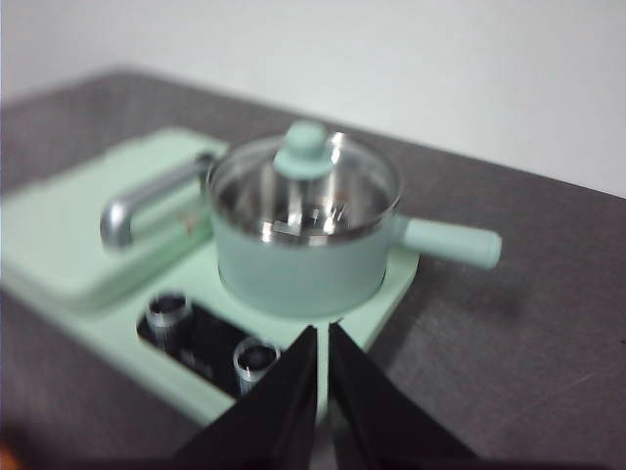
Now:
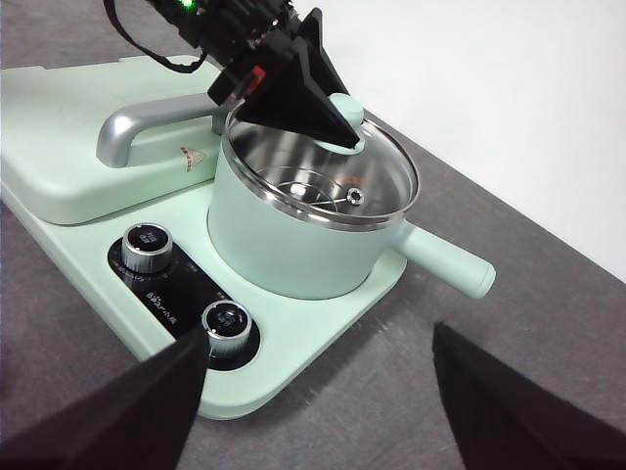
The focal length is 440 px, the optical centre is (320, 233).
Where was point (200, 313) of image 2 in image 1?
[231, 358]
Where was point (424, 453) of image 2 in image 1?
[488, 432]
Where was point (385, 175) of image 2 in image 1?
[368, 181]
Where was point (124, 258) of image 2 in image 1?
[152, 329]
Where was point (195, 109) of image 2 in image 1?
[178, 176]
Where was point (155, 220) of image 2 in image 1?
[170, 286]
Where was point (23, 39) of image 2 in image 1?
[19, 161]
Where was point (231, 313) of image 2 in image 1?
[259, 348]
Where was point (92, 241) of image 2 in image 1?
[119, 324]
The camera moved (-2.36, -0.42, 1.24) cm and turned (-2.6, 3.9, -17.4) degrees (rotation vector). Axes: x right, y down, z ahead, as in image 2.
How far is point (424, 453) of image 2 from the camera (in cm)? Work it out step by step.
Same point in image 1: (488, 432)
Lens distortion: small
Corrected for the turn = (488, 432) rotated by (2.6, -3.9, 17.4) degrees = (391, 440)
Shift in x = 391 - 424 = -33 px
Pixels from centre = 391 - 320 = 71 px
Depth = (focal length × move right - pixels from centre × move ahead) / shift = (440 × (-2.36) - 71 × 1.24) / (-33) = (-1038.4 - 88.04) / (-33) = -1126.44 / (-33) = 34.1 cm
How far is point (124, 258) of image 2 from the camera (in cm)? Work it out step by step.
Same point in image 1: (152, 329)
Lens distortion: small
Corrected for the turn = (152, 329) rotated by (2.6, -3.9, 17.4) degrees = (100, 251)
Shift in x = 100 - 124 = -24 px
Pixels from centre = 100 - 320 = -220 px
Depth = (focal length × move right - pixels from centre × move ahead) / shift = (440 × (-2.36) - (-220) × 1.24) / (-24) = (-1038.4 - (-272.8)) / (-24) = -765.6 / (-24) = 31.9 cm
